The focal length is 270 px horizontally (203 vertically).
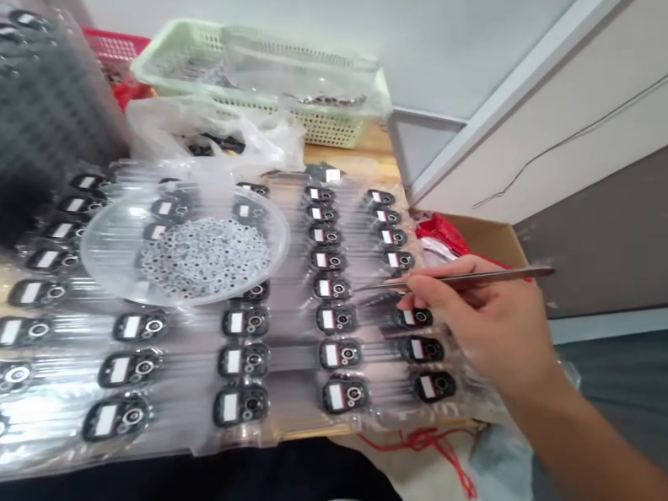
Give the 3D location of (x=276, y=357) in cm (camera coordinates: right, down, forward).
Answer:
(-4.7, 11.7, 21.2)

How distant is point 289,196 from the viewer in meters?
0.278

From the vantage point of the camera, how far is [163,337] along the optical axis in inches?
7.20

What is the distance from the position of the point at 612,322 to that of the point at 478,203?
55.9 centimetres

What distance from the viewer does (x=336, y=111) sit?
394mm

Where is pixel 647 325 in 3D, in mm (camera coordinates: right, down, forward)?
(734, 235, 658)

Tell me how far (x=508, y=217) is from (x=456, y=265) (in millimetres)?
1009

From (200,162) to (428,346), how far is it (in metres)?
0.359

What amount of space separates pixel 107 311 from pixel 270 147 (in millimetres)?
298

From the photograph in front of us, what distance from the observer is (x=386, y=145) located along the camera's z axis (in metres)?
0.543

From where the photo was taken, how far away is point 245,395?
0.575 ft

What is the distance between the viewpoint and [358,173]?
17.28 inches

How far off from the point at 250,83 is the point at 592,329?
101.5cm

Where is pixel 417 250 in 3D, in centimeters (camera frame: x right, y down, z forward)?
(8.2, 0.1, 26.8)

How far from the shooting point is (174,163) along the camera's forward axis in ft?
1.017

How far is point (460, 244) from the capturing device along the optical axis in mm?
817

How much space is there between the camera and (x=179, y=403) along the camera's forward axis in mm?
162
